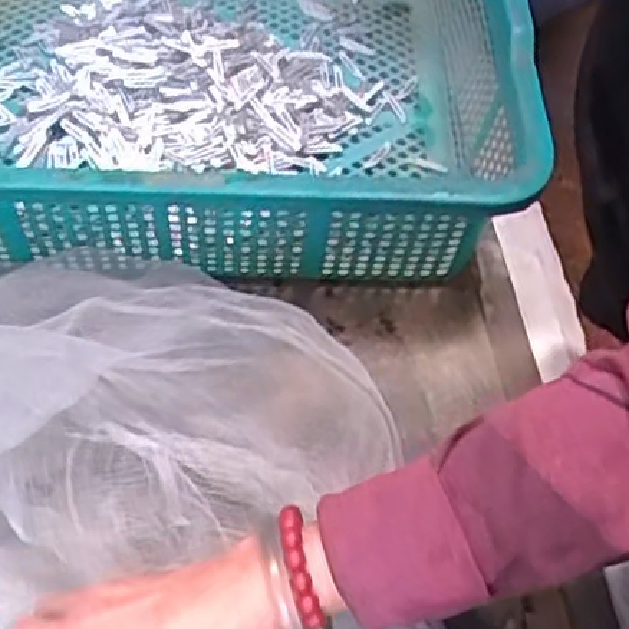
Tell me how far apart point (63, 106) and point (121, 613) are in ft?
1.391

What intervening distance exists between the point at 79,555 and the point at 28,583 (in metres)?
0.036

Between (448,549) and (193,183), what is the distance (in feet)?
0.842

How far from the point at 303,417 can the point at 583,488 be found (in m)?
0.211

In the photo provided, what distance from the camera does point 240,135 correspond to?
68.2cm

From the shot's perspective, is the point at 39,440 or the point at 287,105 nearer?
the point at 39,440

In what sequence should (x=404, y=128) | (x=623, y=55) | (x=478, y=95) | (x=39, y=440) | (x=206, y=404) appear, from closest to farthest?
(x=623, y=55) → (x=39, y=440) → (x=206, y=404) → (x=478, y=95) → (x=404, y=128)

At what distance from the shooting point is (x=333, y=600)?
38.2 centimetres

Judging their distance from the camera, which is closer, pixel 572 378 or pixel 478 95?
pixel 572 378

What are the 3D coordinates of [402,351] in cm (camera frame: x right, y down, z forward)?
(5.9, 2.5, 60.6)

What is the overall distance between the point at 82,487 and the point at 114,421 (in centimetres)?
5.7

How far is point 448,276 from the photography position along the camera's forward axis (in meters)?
0.636

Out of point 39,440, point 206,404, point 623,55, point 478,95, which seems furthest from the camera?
point 478,95

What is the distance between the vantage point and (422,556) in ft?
1.215

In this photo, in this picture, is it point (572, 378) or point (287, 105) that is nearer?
point (572, 378)

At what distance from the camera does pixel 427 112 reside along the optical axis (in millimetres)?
736

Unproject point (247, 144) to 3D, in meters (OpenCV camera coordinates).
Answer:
(-0.051, -0.129, 0.679)

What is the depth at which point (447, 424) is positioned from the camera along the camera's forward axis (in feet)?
1.892

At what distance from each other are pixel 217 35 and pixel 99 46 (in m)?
0.096

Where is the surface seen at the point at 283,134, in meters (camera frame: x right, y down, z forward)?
(-0.024, -0.138, 0.688)

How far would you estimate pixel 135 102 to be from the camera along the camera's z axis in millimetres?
684

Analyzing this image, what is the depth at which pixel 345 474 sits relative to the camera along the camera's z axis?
51.8 cm

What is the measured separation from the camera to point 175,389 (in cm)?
52.9
